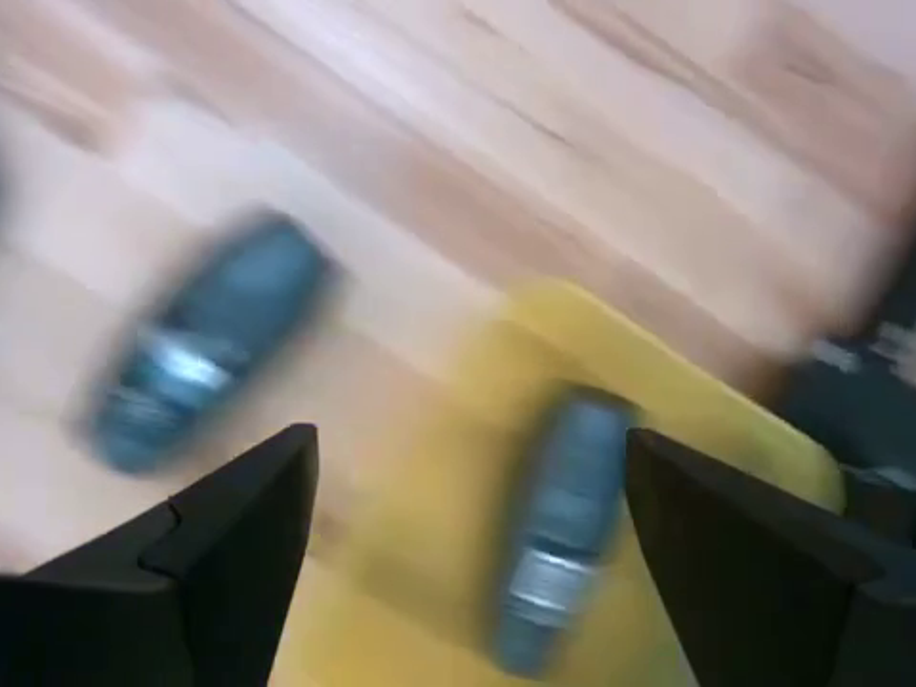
If this photo were mirrored side-to-side, on which side of centre would the dark grey pod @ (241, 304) be: left or right?
=> right
Seen from the camera, to align the gripper with the dark grey pod, should I move the gripper left or right?
=> left
